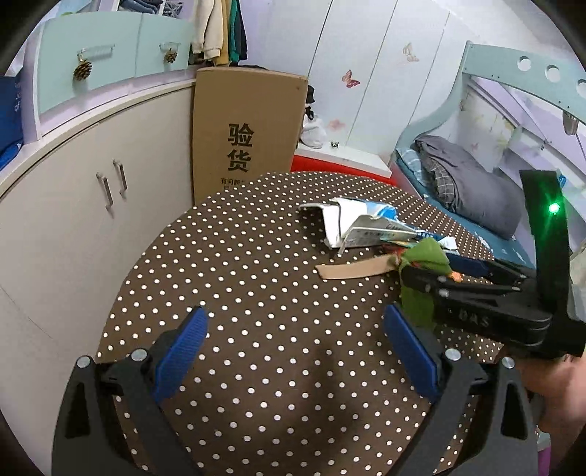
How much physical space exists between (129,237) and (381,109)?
5.365 feet

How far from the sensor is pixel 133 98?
0.389 metres

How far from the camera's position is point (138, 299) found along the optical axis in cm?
13.8

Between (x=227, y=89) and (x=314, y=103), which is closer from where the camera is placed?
(x=227, y=89)

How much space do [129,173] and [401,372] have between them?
0.711m

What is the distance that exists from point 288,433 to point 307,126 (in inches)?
55.11

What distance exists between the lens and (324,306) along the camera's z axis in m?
0.173

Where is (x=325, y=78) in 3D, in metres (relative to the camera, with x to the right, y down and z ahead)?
(0.205, -1.096, 1.178)

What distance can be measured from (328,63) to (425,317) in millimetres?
1557

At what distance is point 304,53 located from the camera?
1.055 metres

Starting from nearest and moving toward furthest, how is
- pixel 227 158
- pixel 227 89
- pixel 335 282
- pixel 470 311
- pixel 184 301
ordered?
pixel 470 311 < pixel 184 301 < pixel 335 282 < pixel 227 89 < pixel 227 158

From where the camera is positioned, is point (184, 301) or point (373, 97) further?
point (373, 97)

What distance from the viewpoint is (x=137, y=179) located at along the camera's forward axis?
0.533 m

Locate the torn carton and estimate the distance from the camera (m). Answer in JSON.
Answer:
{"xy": [352, 227], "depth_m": 0.202}

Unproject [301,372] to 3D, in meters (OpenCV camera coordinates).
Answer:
(0.005, 0.085, 0.131)

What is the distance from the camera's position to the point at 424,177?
123.0cm

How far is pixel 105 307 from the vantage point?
438 mm

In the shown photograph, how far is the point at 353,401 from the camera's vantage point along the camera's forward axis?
121mm
